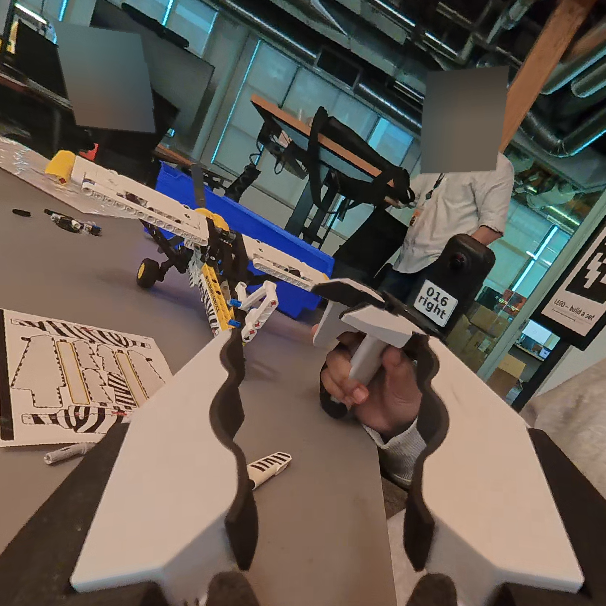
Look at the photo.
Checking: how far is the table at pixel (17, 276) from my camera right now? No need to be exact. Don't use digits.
Three hundred forty-six millimetres.
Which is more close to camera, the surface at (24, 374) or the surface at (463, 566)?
The surface at (463, 566).
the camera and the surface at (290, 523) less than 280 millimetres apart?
Yep.
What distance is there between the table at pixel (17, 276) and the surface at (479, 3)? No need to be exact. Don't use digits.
Four thousand six hundred seventy-two millimetres.
